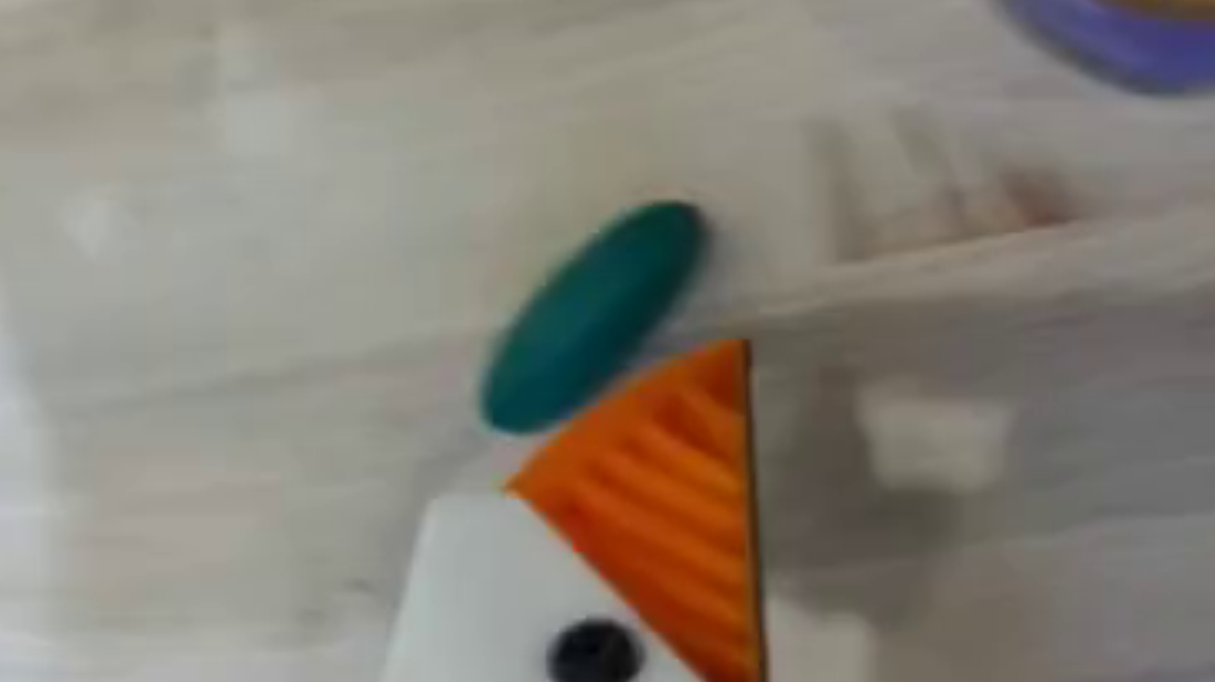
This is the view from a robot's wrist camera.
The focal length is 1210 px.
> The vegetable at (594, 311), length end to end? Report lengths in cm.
It comes to about 9.0 cm.
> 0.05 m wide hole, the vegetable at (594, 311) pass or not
Yes.
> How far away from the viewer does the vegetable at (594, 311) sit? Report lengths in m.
It's about 0.363 m away.
